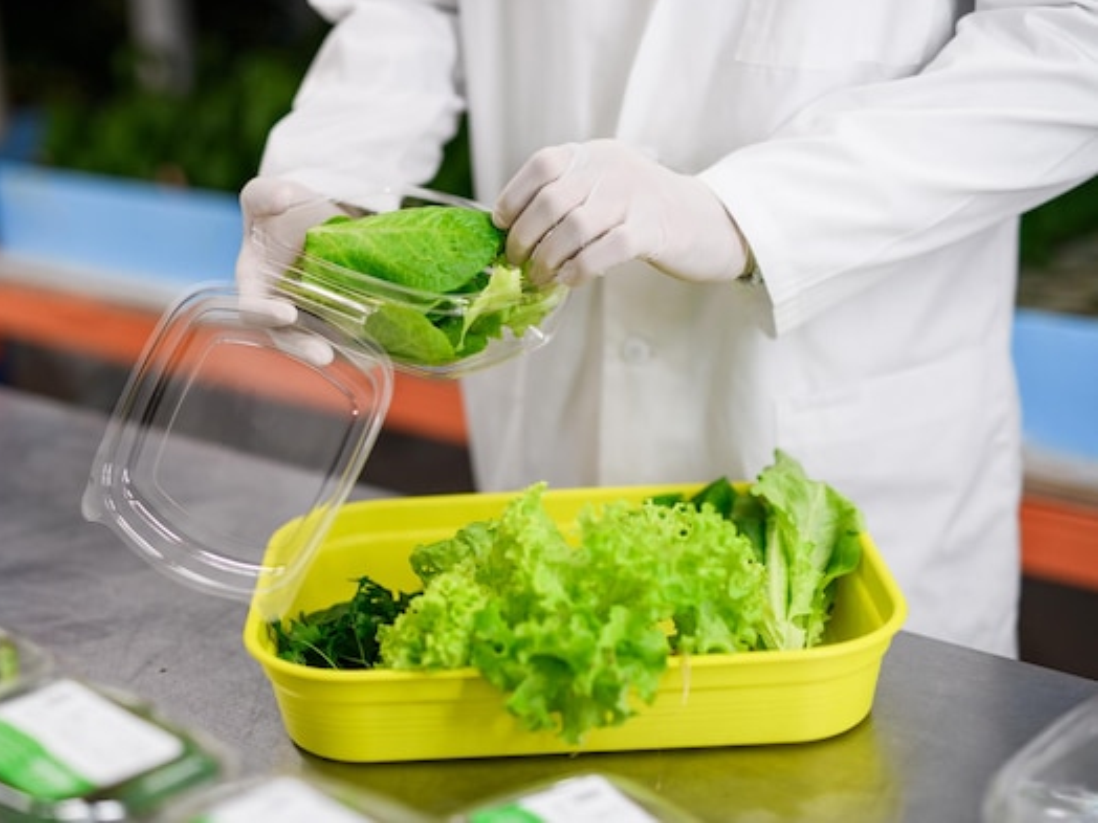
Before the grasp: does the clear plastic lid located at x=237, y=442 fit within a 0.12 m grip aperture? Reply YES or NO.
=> NO.
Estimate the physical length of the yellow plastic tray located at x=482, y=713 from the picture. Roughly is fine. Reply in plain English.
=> Estimated 0.3 m.
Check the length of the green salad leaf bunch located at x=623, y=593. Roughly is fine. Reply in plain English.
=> 0.3 m end to end.
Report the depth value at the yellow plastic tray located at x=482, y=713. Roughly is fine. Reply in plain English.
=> 1.3 m, roughly.
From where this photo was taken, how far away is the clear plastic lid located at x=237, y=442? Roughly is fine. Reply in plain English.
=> I'd say 1.6 m.
